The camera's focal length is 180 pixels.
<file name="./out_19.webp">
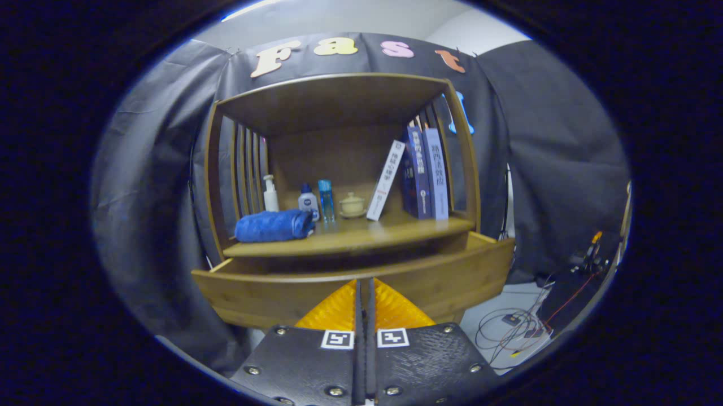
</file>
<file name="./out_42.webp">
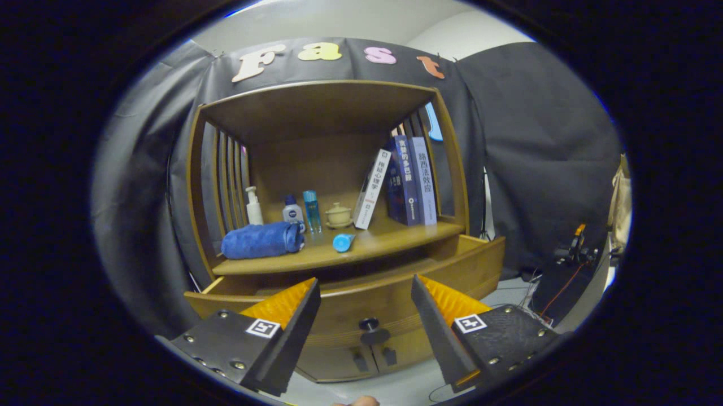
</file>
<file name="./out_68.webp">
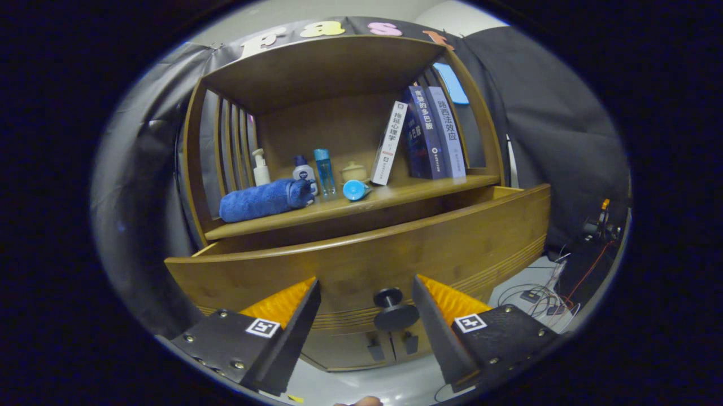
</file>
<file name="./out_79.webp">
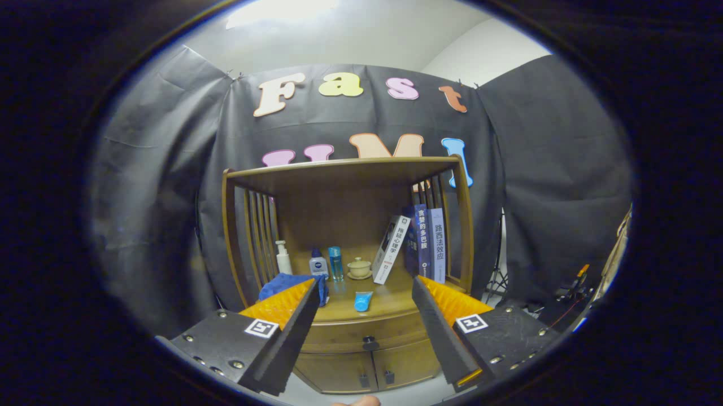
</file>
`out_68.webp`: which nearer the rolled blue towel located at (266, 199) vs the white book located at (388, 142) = The rolled blue towel
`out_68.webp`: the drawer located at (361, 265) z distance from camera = 14.8 centimetres
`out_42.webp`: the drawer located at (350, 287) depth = 21.3 centimetres
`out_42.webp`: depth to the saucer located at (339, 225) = 55.0 centimetres
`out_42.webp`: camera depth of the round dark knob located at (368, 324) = 20.6 centimetres
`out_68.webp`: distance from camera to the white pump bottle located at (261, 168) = 43.5 centimetres
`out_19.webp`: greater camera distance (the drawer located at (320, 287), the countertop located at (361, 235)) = The countertop
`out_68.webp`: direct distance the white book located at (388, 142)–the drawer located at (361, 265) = 36.0 centimetres
